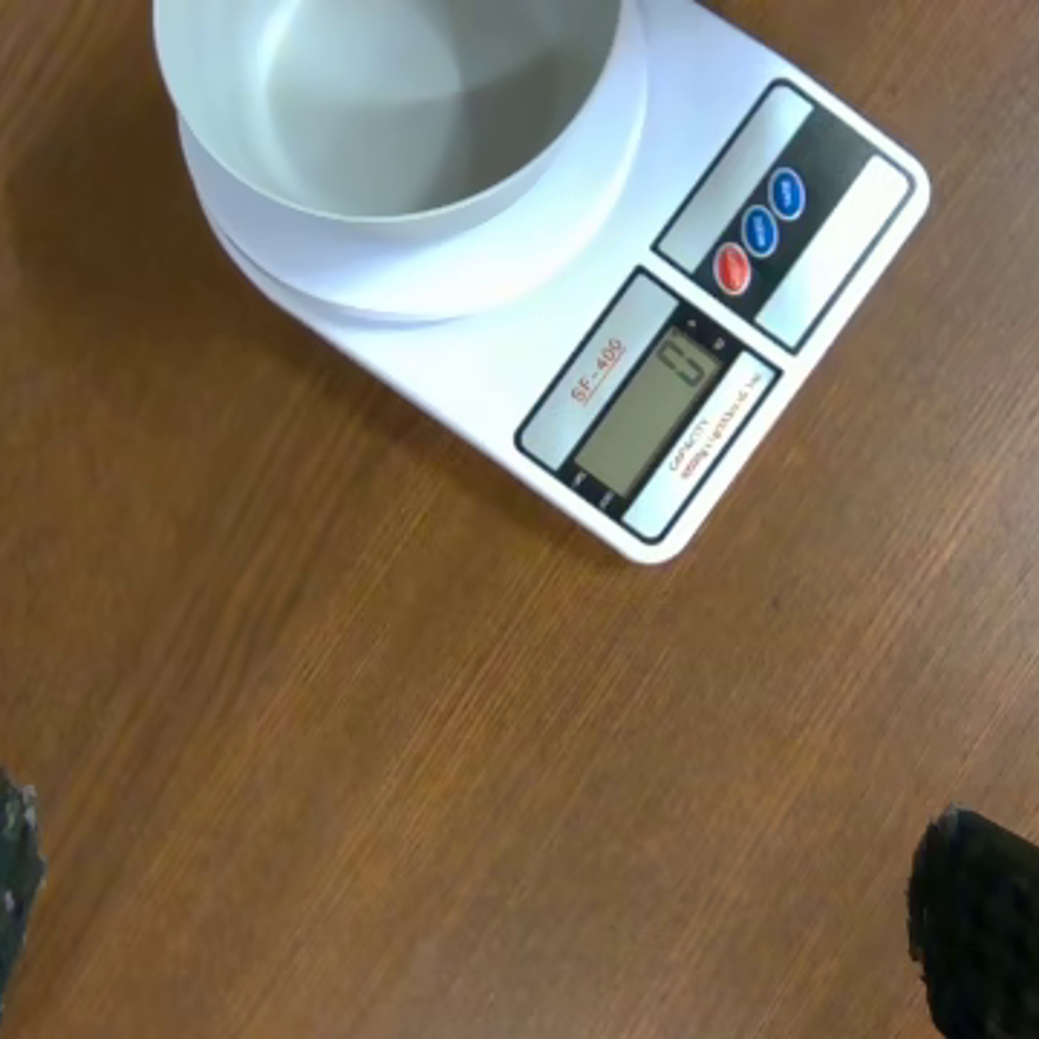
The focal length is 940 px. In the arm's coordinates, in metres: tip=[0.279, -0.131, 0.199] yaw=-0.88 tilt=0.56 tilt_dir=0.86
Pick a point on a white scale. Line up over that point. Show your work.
White scale: pixel (656, 290)
Going straight down, the gripper lands at: (554, 688)
Offset right in the image ≈ 0.032 m
Offset up in the image ≈ 0.123 m
Image right, in the arm's axes = (cos(yaw), sin(yaw)) = (cos(-0.88), sin(-0.88)) = (0.637, -0.771)
Image up, in the arm's axes = (-sin(yaw), cos(yaw)) = (0.771, 0.637)
Move = offset right × image right + offset up × image up = 0.032 × (0.637, -0.771) + 0.123 × (0.771, 0.637) = (0.115, 0.054) m
Target = tip + move = (0.279, -0.131) + (0.115, 0.054) = (0.394, -0.077) m
Distance to move = √(0.115² + 0.054²) = 0.127 m
Already lined up (within 0.02 m)? 0.127 ≥ 0.02, so no
